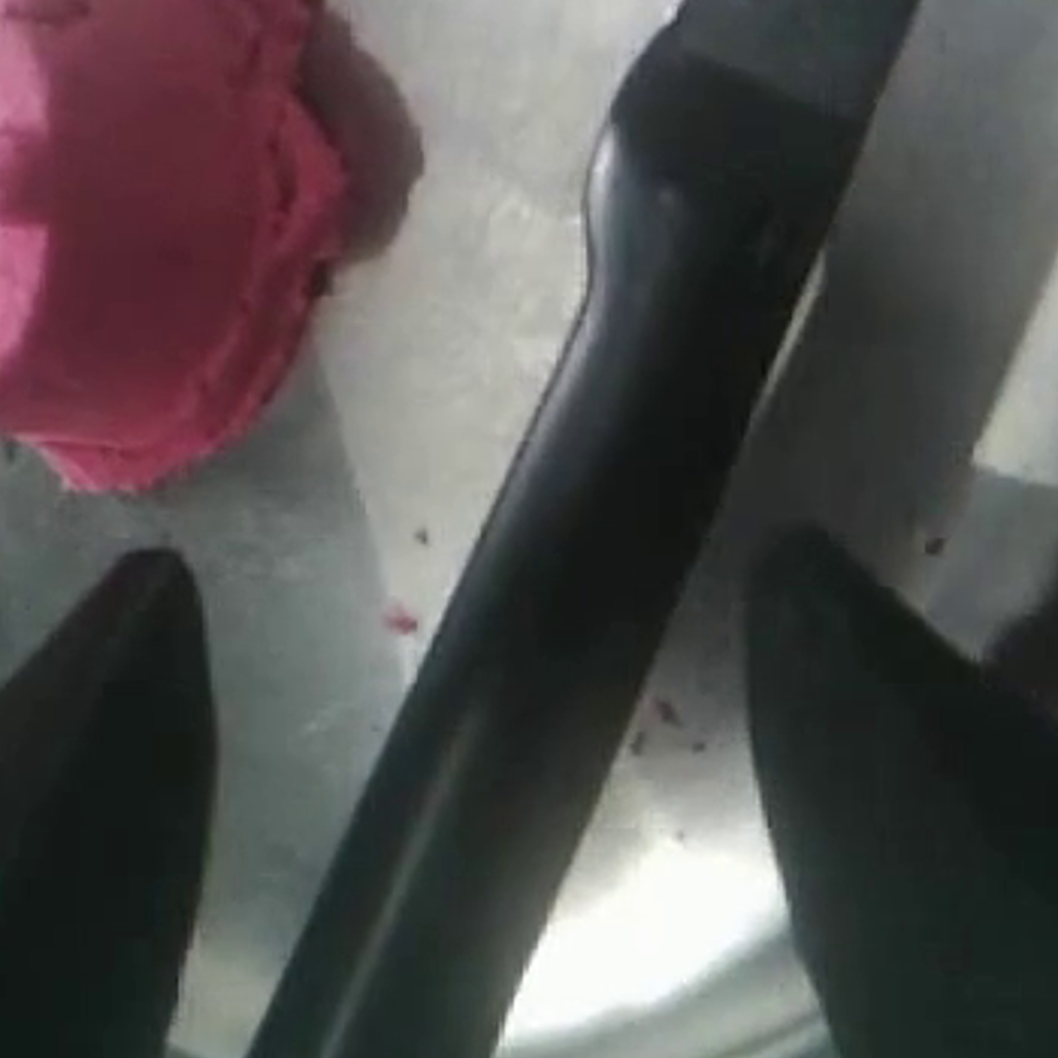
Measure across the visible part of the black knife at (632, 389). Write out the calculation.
Physical size ≈ 1.6 cm
Edge pixels: (559, 360), (741, 434)
Size in the image = √((741 - 559)² + (434 - 360)²) = 196 px
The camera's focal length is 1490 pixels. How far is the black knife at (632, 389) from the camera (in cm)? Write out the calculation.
Distance from the camera = focal length × physical size / size in the image = 1490 × 1.6 / 196 = 12.2 cm
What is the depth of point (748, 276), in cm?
11.8
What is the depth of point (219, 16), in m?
0.166
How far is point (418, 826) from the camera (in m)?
0.123
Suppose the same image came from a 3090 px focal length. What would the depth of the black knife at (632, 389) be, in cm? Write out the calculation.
Distance from the camera = focal length × physical size / size in the image = 3090 × 1.6 / 196 = 25.2 cm
